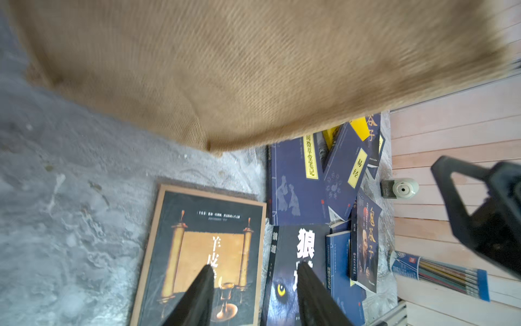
Query: Work out how far left or right the navy book at (348, 294) is from the claw. [cm]
Result: right: 19.5 cm
Query: You're trying to reach the yellow title label at (312, 173). Move left or right?
Result: right
Query: How much farther forward along the approach axis is the navy book at (348, 294) than the fingertips? [cm]
Result: 16.6 cm
Query: how far left or right do the fingers have to go to be in line with the thin blue book at (297, 204)
[cm]
Result: right: 7.1 cm
